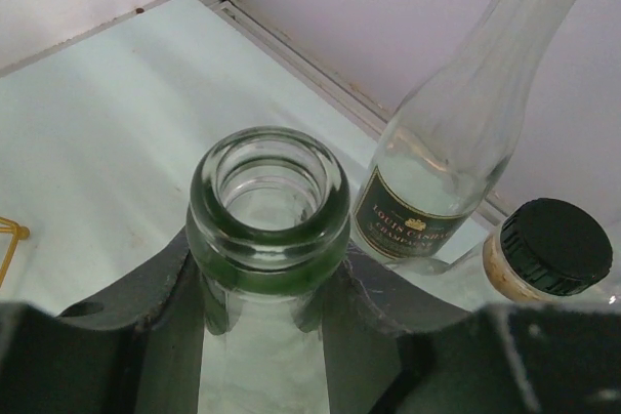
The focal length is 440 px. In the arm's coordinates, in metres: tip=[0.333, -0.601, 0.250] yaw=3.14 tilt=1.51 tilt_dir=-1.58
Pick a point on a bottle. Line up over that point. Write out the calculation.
Bottle: pixel (244, 249)
Where the gripper would land: (248, 372)
Error right in the image ≈ -0.008 m
Error up in the image ≈ -0.038 m (measured in the arm's xy plane; from this camera angle, the point appears above the landing spot)
Image right, in the arm's axes = (cos(yaw), sin(yaw)) = (cos(3.14), sin(3.14)) = (-1.000, 0.002)
Image up, in the arm's axes = (-sin(yaw), cos(yaw)) = (-0.002, -1.000)
Move = error right * image right + error up * image up = -0.008 * (-1.000, 0.002) + (-0.038) * (-0.002, -1.000) = (0.008, 0.038) m
New position = tip + move = (0.333, -0.601) + (0.008, 0.038) = (0.341, -0.563) m
Length of the move = sqrt(0.008^2 + 0.038^2) = 0.039 m
Lined up already (within 0.02 m)? 0.039 >= 0.02, so no
